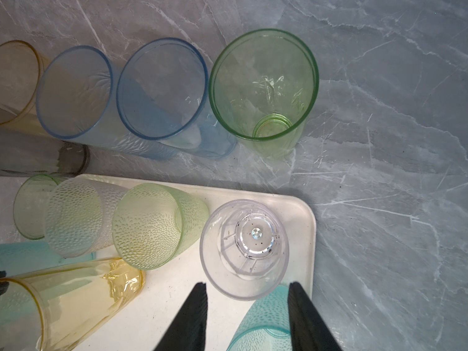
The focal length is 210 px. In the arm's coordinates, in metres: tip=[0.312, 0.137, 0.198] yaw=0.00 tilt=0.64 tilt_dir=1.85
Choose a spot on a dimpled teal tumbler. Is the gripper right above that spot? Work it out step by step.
Dimpled teal tumbler: pixel (261, 342)
Going straight down, the gripper lands at: (276, 237)
Error right in the image ≈ -0.005 m
Error up in the image ≈ -0.058 m
Image right, in the arm's axes = (cos(yaw), sin(yaw)) = (cos(0.00), sin(0.00)) = (1.000, 0.000)
Image up, in the arm's axes = (-sin(yaw), cos(yaw)) = (0.000, 1.000)
Move = error right × image right + error up × image up = -0.005 × (1.000, 0.000) + (-0.058) × (0.000, 1.000) = (-0.005, -0.058) m
Target = tip + move = (0.312, 0.137) + (-0.005, -0.058) = (0.307, 0.079) m
Distance to move = √((-0.005)² + (-0.058)²) = 0.058 m
Lined up (within 0.02 m)? 0.058 ≥ 0.02, so no
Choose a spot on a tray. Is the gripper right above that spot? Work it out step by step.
Tray: pixel (124, 340)
Going straight down, the gripper lands at: (276, 237)
Error right in the image ≈ -0.214 m
Error up in the image ≈ -0.138 m
Image right, in the arm's axes = (cos(yaw), sin(yaw)) = (cos(0.00), sin(0.00)) = (1.000, 0.000)
Image up, in the arm's axes = (-sin(yaw), cos(yaw)) = (0.000, 1.000)
Move = error right × image right + error up × image up = -0.214 × (1.000, 0.000) + (-0.138) × (0.000, 1.000) = (-0.214, -0.138) m
Target = tip + move = (0.312, 0.137) + (-0.214, -0.138) = (0.098, -0.001) m
Distance to move = √((-0.214)² + (-0.138)²) = 0.255 m
Lined up (within 0.02 m)? 0.255 ≥ 0.02, so no
